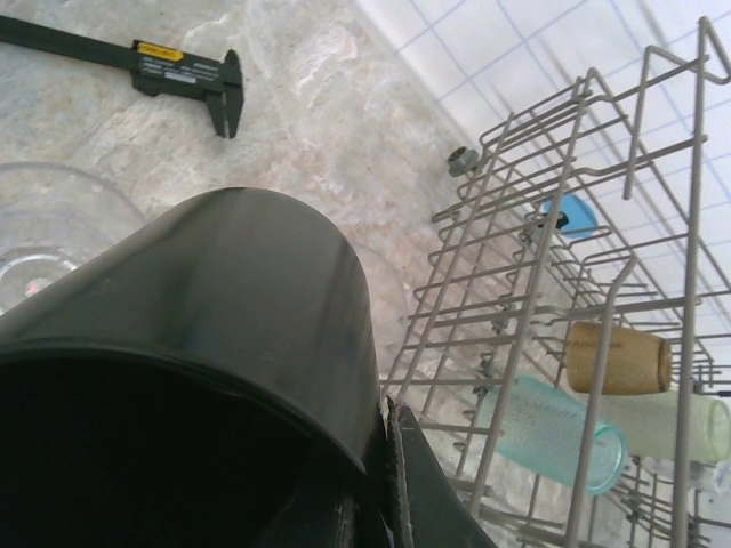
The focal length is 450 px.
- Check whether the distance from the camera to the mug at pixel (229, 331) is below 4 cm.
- No
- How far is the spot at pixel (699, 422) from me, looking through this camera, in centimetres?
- It's 42.0 cm away.
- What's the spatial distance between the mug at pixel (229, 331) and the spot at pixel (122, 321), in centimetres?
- I'd say 1.5 cm.
